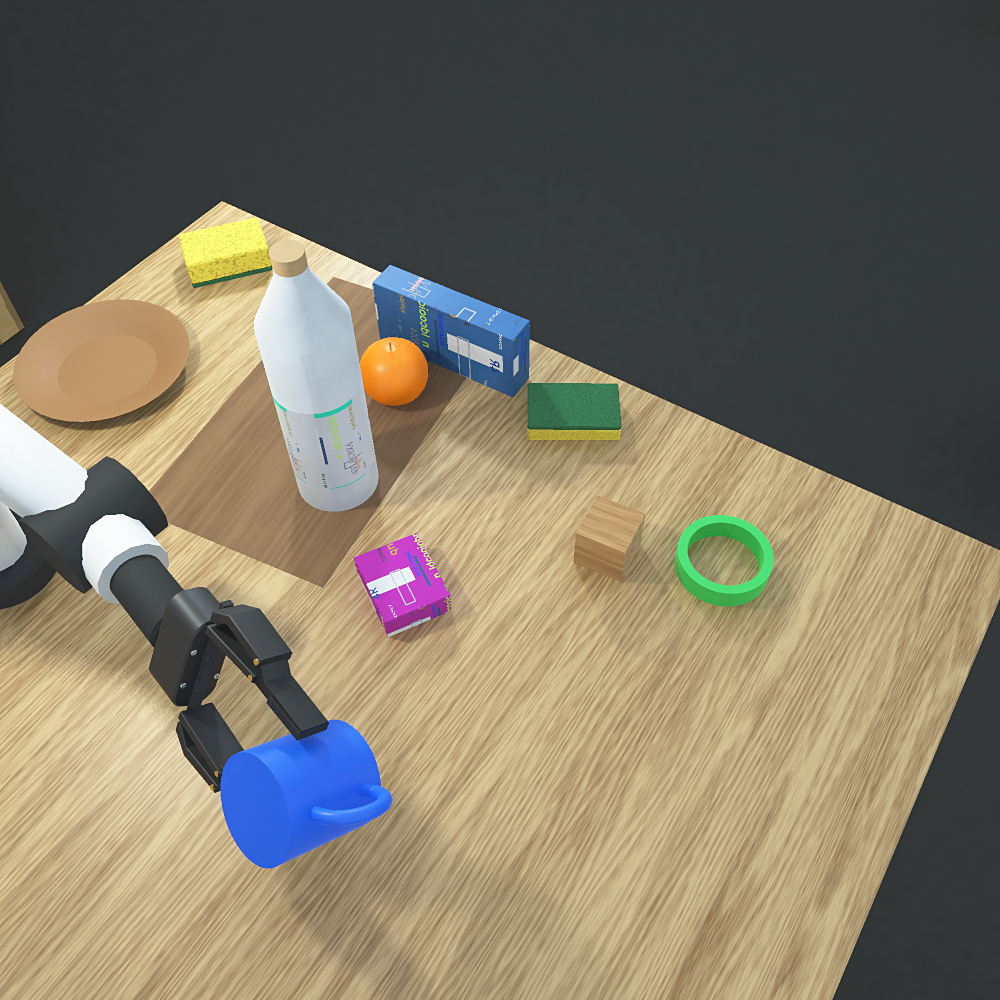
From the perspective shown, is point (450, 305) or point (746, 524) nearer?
point (746, 524)

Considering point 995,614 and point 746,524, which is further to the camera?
point 995,614

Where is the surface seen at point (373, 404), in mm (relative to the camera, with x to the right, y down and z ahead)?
(-147, -111, 1155)

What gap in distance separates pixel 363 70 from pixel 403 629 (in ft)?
7.918

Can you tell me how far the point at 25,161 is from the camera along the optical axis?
266.5 cm

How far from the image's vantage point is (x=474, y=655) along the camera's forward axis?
0.957 m

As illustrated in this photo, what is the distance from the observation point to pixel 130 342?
1.216 metres

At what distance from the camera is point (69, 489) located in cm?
82.2

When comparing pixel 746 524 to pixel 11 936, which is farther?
pixel 746 524

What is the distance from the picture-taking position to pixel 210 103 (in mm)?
2825

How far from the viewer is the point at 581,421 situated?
1104mm

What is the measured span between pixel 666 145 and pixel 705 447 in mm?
1818

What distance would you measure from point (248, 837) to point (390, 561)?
35.7cm

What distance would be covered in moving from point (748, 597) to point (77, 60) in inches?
112.89

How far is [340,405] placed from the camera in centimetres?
94.3

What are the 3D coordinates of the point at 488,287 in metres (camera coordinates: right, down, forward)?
(-0.027, -0.500, 2.340)

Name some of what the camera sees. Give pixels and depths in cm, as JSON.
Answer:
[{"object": "box", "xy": [403, 584], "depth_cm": 97.2}]

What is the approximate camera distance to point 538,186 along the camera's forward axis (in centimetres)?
257.4
